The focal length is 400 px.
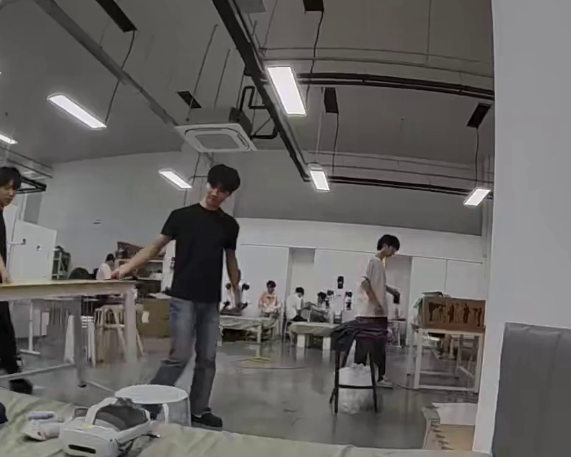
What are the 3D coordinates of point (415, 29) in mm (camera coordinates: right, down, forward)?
(1795, -3197, 5602)

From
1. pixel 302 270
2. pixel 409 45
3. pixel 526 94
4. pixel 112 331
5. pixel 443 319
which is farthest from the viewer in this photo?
pixel 302 270

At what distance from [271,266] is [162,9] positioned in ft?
16.34

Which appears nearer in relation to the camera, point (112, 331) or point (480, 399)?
point (480, 399)

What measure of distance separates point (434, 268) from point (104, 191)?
7.33m

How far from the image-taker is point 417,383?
3799 millimetres

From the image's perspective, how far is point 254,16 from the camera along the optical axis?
5979 millimetres

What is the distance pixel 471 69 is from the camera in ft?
19.12

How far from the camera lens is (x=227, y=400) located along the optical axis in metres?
3.22

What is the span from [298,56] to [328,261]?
3727 millimetres

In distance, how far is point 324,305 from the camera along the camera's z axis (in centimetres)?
708.6

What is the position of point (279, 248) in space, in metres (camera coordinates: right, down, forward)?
(-0.110, 0.370, 7.714)

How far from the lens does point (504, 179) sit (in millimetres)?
1317

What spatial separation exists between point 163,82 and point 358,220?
4842mm

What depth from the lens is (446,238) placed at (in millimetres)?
7253

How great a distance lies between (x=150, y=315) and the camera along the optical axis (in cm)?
679.3

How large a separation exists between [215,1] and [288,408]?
388.1 centimetres

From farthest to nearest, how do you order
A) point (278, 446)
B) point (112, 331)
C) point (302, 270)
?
point (302, 270) > point (112, 331) > point (278, 446)

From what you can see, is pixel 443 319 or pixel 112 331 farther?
pixel 112 331

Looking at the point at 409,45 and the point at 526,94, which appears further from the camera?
the point at 409,45

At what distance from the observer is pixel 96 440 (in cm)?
73.9

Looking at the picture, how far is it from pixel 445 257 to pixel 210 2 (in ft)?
19.86

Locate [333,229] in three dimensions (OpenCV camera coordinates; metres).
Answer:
(0.923, 0.021, 7.698)
